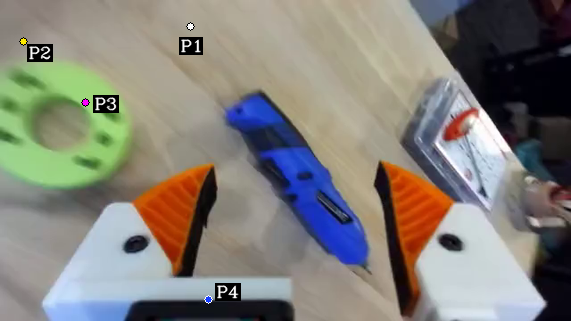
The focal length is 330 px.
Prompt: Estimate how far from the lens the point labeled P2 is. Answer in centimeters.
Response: 23.4cm

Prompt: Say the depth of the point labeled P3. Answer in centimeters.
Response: 23.5cm

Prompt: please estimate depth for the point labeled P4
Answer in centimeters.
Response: 9.1cm

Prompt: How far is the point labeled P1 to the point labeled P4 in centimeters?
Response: 27.0cm

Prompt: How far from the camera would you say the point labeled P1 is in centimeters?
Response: 29.9cm

